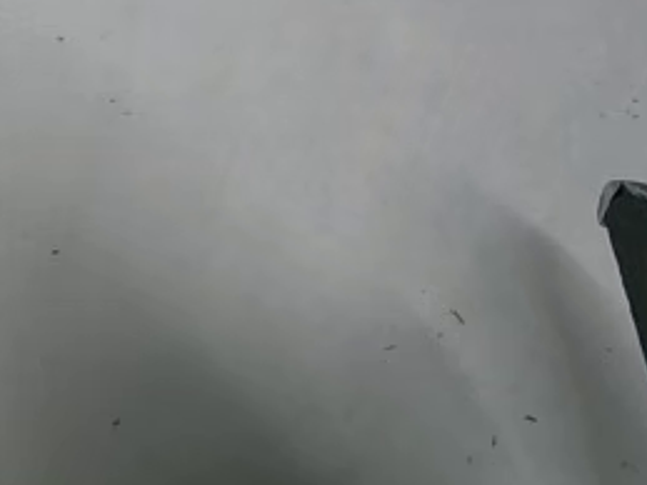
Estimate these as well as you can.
**Question:** Depth order question: does the surface at (423, 171) come after the surface at (96, 423) going away from the camera? True or false?
**Answer:** true

**Question:** Straight-line distance, the surface at (423, 171) to the surface at (1, 286)?
**Answer:** approx. 5.5 cm

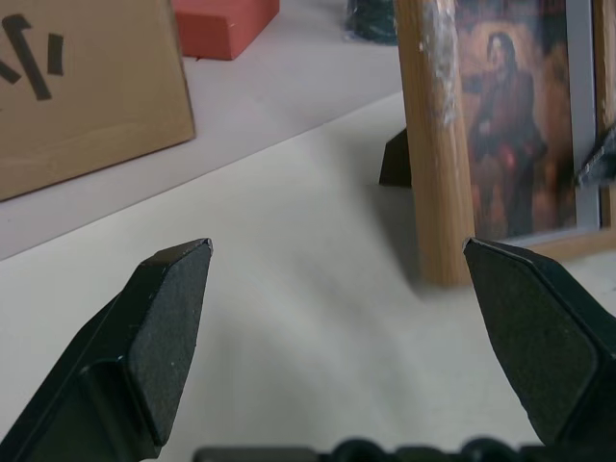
**Question:** Depth order question: does the surface at (153, 314) come after the surface at (34, 155) going away from the camera? True or false?
**Answer:** false

**Question:** Straight-line distance, the surface at (34, 155) to the surface at (583, 36)?
**Answer:** approx. 31.5 cm

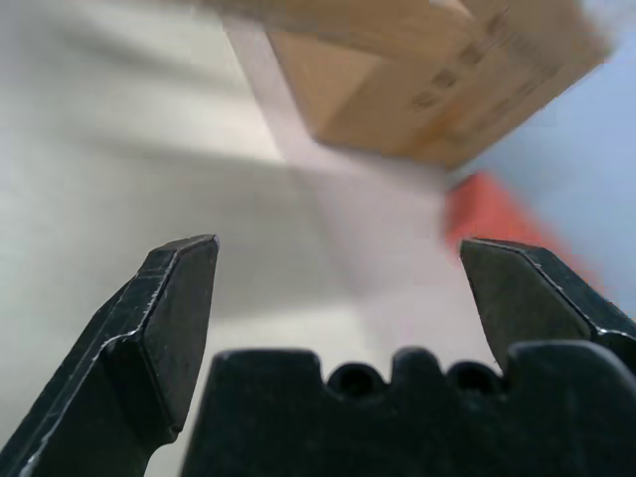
**Question:** Depth order question: does the surface at (603, 429) come after the surface at (200, 269) going away from the camera? True or false?
**Answer:** false

**Question:** Straight-line distance, the surface at (100, 329) to the surface at (353, 116)?
**Answer:** approx. 29.4 cm

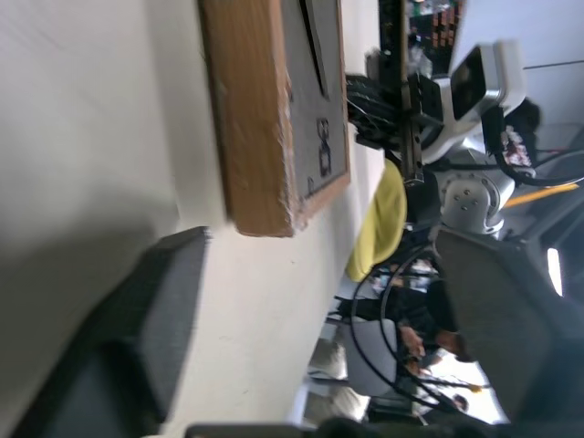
**Question:** Straight-line distance, the surface at (158, 37) to the surface at (225, 234)?
**Answer:** approx. 6.8 cm

